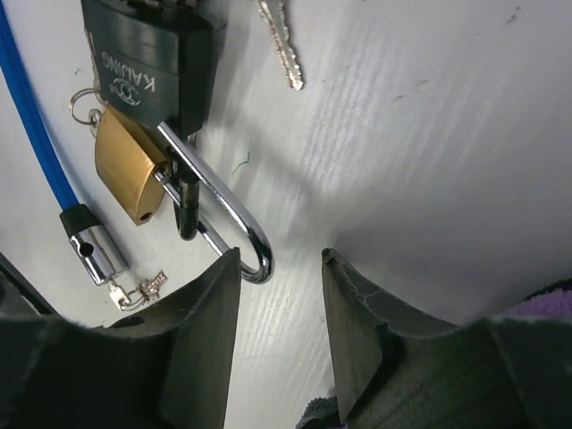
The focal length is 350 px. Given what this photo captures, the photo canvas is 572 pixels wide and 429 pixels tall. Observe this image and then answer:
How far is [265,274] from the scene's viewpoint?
150mm

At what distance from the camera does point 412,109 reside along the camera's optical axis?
0.369 ft

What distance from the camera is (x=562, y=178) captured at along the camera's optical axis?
0.096 metres

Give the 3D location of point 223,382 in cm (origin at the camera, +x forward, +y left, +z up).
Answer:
(10.7, 1.9, -5.2)

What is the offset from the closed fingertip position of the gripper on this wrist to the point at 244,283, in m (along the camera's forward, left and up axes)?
(0.043, 0.021, -0.021)

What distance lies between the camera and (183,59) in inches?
5.20

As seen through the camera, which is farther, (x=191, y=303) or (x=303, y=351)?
(x=303, y=351)

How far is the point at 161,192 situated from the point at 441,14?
0.161m

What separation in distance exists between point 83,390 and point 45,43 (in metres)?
0.264

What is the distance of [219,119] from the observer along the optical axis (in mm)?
161

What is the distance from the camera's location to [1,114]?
30.4 centimetres

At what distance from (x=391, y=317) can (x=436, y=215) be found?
0.056m

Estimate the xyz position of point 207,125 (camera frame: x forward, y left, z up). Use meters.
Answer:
(0.167, 0.037, 0.043)

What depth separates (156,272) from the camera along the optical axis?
243 millimetres

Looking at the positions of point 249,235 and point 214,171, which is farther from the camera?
point 214,171

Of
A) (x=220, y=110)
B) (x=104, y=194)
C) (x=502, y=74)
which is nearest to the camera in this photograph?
(x=502, y=74)

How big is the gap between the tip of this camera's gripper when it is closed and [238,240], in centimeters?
4.1

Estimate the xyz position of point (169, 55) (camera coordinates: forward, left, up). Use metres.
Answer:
(0.130, 0.044, 0.060)

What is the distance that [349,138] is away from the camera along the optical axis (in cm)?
12.8

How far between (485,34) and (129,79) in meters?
0.131

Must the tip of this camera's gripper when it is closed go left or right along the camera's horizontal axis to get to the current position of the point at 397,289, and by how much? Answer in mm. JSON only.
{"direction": "right", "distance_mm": 46}

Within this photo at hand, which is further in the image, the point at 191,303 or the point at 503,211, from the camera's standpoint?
the point at 503,211

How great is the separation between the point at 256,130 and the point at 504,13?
94 millimetres

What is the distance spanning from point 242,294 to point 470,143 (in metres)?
0.138

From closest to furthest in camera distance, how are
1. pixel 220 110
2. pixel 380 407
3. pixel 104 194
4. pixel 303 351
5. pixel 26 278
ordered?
pixel 380 407
pixel 220 110
pixel 303 351
pixel 104 194
pixel 26 278

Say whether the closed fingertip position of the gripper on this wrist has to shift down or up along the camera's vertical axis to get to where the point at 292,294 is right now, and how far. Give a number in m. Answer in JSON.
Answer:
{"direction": "down", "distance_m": 0.022}

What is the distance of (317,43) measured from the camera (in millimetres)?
122
